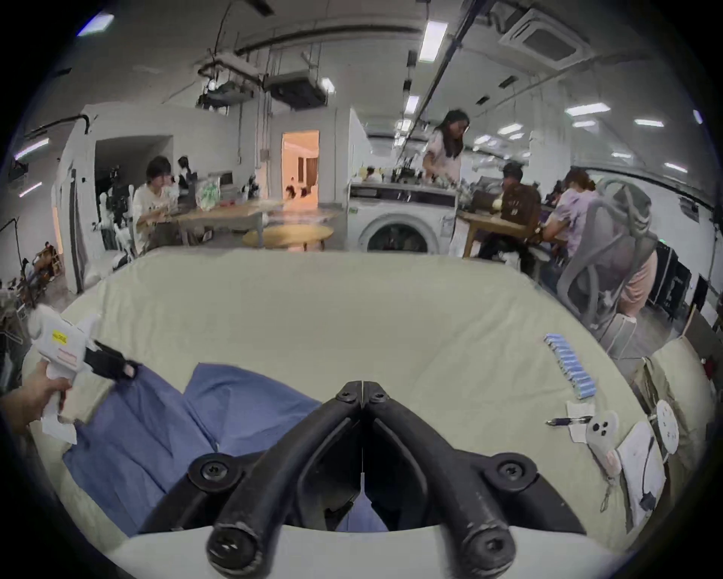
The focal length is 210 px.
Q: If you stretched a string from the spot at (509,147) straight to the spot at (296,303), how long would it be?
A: Approximately 320.9 inches.
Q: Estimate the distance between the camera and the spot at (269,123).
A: Around 175.6 inches.
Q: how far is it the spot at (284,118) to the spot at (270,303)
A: Straight line: 256.9 inches.
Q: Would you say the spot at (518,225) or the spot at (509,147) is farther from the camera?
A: My answer is the spot at (509,147).
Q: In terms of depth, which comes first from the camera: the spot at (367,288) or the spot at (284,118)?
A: The spot at (367,288) sits closer.
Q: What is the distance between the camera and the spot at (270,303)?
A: The depth is 19.2 inches.
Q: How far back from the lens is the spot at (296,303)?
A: Somewhere near 19.6 inches.
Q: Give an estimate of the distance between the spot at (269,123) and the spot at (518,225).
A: I'd say 257.3 inches.
